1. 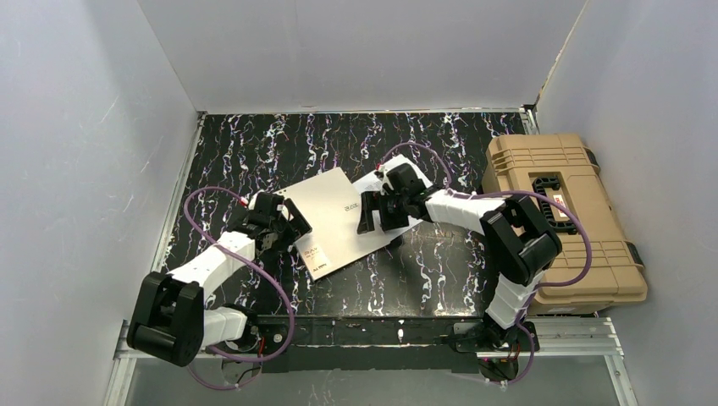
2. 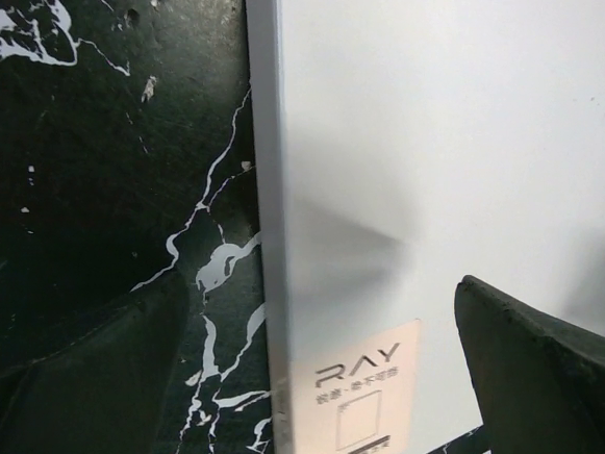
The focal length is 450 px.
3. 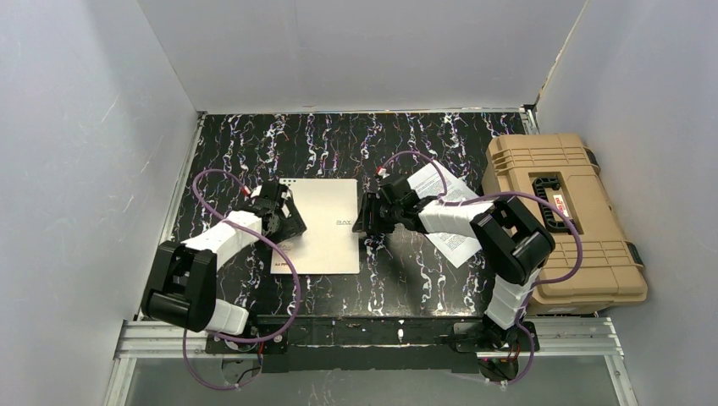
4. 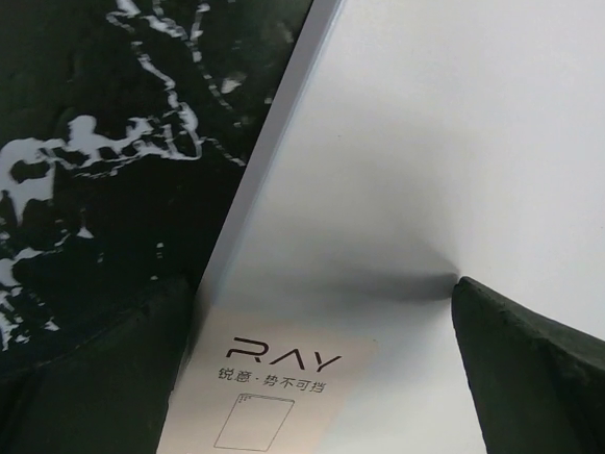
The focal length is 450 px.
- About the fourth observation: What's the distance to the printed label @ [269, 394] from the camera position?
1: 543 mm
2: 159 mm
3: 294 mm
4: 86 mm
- 2
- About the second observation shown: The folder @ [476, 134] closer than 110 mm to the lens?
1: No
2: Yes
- 1
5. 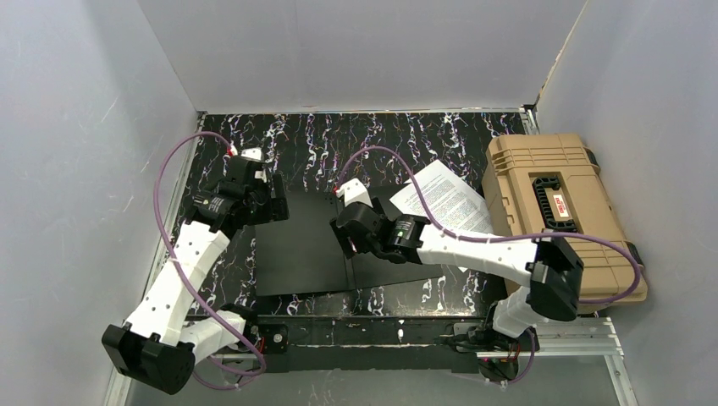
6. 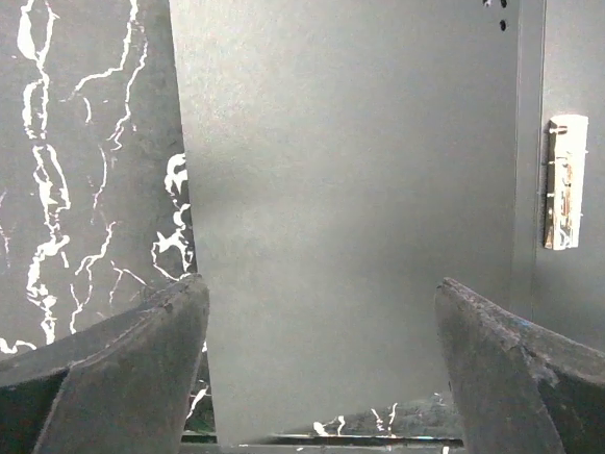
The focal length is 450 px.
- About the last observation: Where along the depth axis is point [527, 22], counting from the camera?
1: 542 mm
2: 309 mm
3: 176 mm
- 2
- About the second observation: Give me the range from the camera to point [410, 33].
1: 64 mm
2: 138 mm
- 2
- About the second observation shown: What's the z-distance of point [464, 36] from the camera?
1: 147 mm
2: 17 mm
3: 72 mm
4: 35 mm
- 1
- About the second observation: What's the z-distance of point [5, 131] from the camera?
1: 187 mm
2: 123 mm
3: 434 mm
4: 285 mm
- 2
